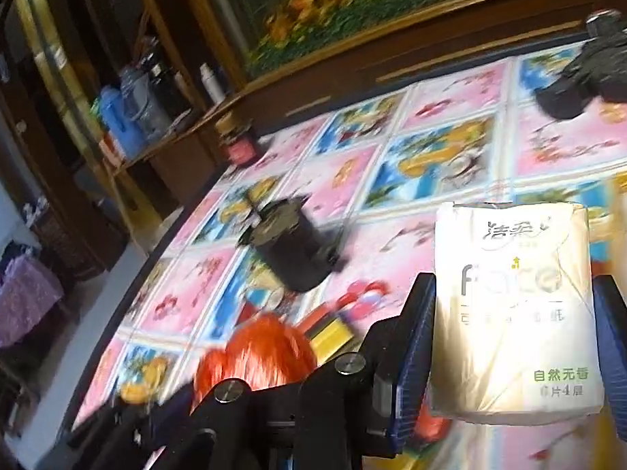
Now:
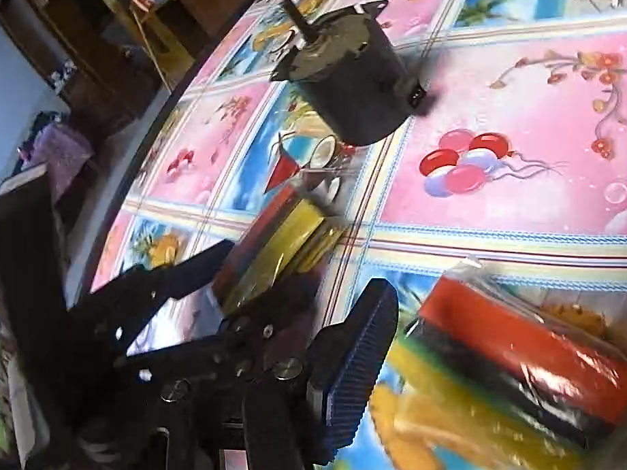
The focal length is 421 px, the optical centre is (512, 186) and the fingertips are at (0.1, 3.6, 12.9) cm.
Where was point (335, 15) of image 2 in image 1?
[276, 204]
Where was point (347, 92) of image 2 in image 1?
[288, 256]
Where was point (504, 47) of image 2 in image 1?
[393, 222]
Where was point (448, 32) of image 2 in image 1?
[358, 213]
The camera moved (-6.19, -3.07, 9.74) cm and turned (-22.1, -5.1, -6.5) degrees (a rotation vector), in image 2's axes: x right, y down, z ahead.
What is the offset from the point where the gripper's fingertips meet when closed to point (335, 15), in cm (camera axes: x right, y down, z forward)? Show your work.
Same point in image 1: (276, 204)
Lens distortion: too large to triangulate
Depth by eye ≈ 21.4 cm
Right of the camera ≈ -10.2 cm
Down from the camera ≈ -9.9 cm
Offset = (right, down, depth) - fingertips = (-10.2, -9.9, 21.4) - (0.1, 3.6, 12.9) = (-10.3, -13.5, 8.5) cm
Between the fingers? no
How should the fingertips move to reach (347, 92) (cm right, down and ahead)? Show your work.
Same point in image 1: (288, 256)
Lens distortion: too large to triangulate
Depth by eye ≈ 19.8 cm
Right of the camera ≈ -8.4 cm
Down from the camera ≈ -4.7 cm
Offset = (right, down, depth) - fingertips = (-8.4, -4.7, 19.8) - (0.1, 3.6, 12.9) = (-8.5, -8.3, 6.9) cm
Between the fingers? no
